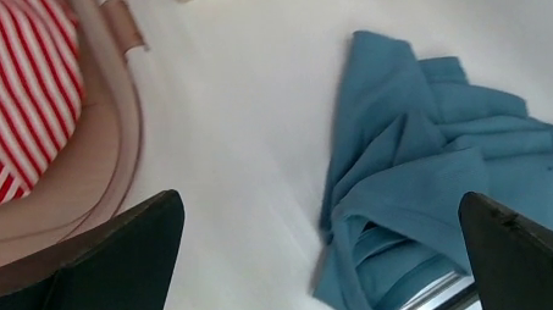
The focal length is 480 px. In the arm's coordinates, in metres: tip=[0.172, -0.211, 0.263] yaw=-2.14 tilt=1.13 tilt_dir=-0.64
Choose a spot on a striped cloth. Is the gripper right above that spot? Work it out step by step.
Striped cloth: at (10, 81)
Spot straight below the gripper: (279, 245)
Gap right in the image ≈ -0.184 m
Gap up in the image ≈ 0.097 m
Image right, in the arm's axes = (cos(yaw), sin(yaw)) = (cos(-2.14), sin(-2.14)) = (-0.539, -0.842)
Image up, in the arm's axes = (-sin(yaw), cos(yaw)) = (0.842, -0.539)
Move = gap right * image right + gap up * image up = -0.184 * (-0.539, -0.842) + 0.097 * (0.842, -0.539) = (0.181, 0.103) m
Target = tip + move = (0.172, -0.211) + (0.181, 0.103) = (0.353, -0.108) m
Distance to move = sqrt(0.181^2 + 0.103^2) = 0.208 m
Lined up (within 0.02 m)? 0.208 >= 0.02, so no
